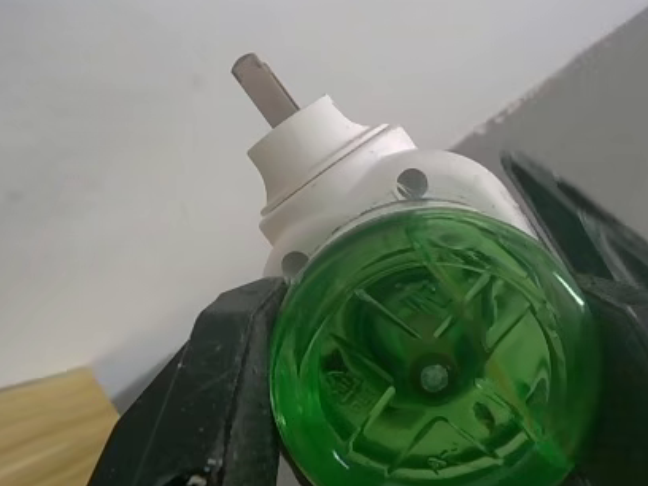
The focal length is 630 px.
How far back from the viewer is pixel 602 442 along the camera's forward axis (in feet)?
0.253

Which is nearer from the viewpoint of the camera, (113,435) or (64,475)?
(113,435)

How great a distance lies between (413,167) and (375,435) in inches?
1.68

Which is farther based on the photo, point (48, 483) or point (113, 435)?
point (48, 483)

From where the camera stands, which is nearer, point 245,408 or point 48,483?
point 245,408

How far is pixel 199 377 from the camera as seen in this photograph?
7.2cm

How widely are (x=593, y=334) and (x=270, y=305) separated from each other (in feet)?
0.142

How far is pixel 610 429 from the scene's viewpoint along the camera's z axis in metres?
0.075

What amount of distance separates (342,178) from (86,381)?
1.644 ft

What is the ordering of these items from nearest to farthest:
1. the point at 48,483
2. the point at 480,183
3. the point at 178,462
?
the point at 178,462 < the point at 480,183 < the point at 48,483

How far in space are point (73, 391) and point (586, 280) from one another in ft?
1.685

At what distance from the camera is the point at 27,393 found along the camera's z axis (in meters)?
0.485

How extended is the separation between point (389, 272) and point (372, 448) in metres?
0.024

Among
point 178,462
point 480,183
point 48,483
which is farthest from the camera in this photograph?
point 48,483

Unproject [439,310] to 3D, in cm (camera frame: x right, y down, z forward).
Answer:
(1.5, 0.9, 8.3)

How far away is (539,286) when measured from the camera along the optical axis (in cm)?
7.9

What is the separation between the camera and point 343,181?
0.106 m

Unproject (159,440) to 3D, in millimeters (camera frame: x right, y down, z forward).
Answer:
(-16, 20, 64)

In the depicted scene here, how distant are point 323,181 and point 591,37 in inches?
25.48

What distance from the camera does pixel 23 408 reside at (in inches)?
18.51

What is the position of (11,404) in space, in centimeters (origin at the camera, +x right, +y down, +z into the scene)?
(-22.0, 11.4, 46.3)

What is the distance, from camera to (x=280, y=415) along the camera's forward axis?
83mm

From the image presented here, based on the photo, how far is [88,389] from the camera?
0.541m
